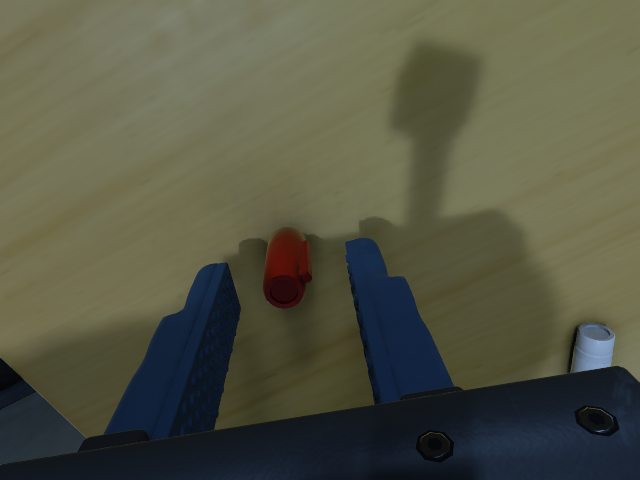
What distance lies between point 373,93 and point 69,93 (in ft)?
0.364

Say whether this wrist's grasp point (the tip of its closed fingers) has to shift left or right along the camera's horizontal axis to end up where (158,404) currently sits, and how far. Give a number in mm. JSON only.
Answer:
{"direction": "left", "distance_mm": 23}

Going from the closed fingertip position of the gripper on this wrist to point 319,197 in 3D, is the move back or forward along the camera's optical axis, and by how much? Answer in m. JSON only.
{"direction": "forward", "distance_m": 0.023}

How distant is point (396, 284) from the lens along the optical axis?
0.115 meters

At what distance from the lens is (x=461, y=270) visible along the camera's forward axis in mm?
191

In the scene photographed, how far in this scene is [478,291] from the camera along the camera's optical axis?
19.6 centimetres

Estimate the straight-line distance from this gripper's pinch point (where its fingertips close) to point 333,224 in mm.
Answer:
38

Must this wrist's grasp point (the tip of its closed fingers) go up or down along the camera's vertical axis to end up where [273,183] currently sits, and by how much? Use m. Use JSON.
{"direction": "up", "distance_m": 0.035}

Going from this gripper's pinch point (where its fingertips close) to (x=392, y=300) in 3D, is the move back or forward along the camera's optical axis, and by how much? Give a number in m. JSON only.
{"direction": "back", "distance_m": 0.043}

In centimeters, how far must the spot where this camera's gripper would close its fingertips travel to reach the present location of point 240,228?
4.0

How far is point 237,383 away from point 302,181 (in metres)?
0.107

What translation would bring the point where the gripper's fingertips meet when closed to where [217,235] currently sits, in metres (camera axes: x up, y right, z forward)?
(0.014, -0.033, 0.028)

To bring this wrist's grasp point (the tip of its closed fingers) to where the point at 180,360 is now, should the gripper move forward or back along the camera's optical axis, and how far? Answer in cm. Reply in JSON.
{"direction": "back", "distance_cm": 5.0}

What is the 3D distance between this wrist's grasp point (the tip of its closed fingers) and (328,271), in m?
0.040

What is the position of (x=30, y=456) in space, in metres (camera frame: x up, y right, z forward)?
(-0.370, -0.494, 0.734)

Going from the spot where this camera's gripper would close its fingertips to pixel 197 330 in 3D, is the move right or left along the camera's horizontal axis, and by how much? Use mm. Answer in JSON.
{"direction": "left", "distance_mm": 22}

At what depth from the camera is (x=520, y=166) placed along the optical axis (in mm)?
173

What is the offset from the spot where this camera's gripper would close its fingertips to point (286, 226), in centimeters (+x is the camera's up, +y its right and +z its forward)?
(1.8, -0.4, 2.8)

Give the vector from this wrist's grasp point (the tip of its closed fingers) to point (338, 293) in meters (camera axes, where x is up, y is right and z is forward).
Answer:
(-0.011, 0.018, 0.042)
